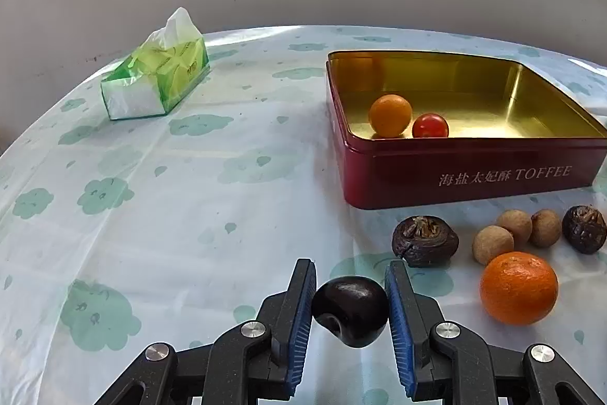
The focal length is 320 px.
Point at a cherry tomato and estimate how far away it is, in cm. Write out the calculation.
Position in the image: (431, 126)
Endpoints: (412, 126), (448, 126)
Size in the image = 448 - 412 = 36 px
True size: about 2.9 cm
Depth = focal length * true size / size in the image = 320 * 2.9 / 36 = 25.8 cm
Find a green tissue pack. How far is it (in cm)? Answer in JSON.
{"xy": [158, 78], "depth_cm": 28.5}
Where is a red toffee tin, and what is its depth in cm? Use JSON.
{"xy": [477, 177], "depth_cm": 20.4}
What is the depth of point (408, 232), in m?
0.17
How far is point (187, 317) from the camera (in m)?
0.14
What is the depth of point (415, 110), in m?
0.31
